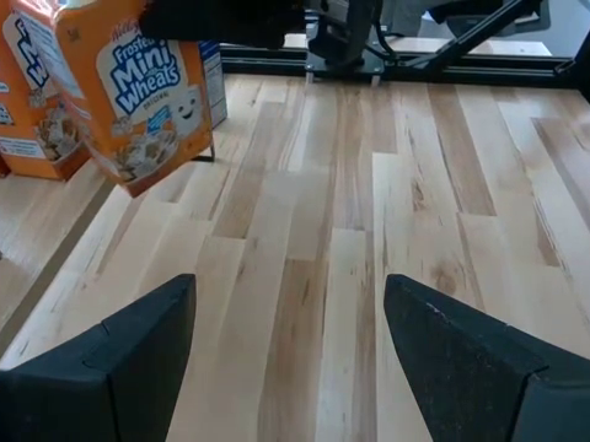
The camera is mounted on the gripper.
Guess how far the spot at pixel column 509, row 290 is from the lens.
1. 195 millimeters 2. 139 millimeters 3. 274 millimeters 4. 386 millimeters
4
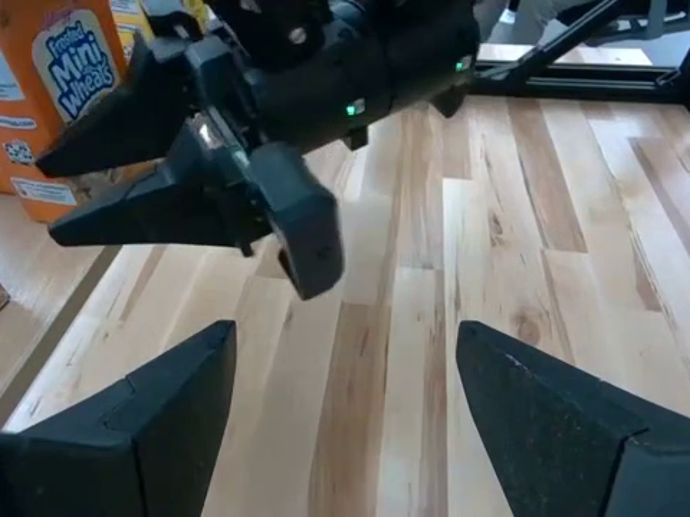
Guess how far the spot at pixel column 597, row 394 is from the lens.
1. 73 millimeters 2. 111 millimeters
1
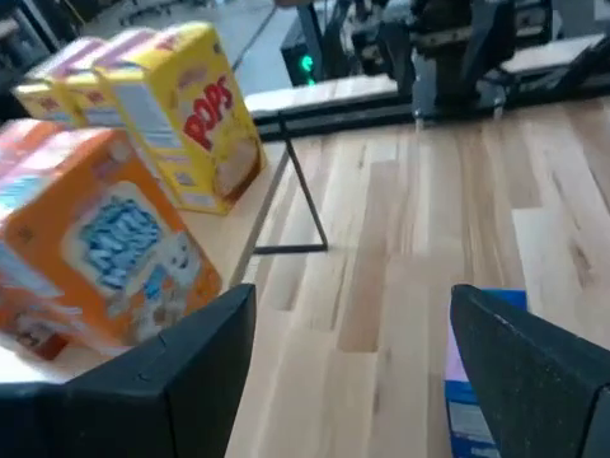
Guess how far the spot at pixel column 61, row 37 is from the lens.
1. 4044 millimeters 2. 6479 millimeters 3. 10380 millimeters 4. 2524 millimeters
1
